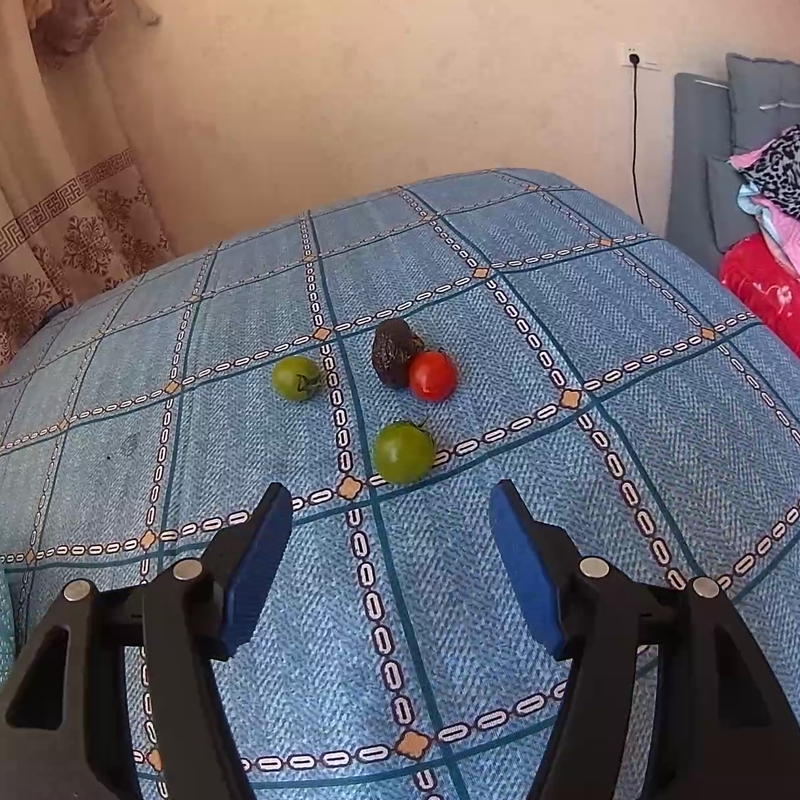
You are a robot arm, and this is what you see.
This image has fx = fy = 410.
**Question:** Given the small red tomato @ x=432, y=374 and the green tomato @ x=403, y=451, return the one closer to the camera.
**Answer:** The green tomato.

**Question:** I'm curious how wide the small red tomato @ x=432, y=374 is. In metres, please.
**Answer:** 0.026 m.

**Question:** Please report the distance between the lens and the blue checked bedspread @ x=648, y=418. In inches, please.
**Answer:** 7.1 in.

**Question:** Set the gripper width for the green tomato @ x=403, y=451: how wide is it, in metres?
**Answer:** 0.029 m.

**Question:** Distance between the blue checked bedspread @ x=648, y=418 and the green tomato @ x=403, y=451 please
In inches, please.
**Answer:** 5.1 in.

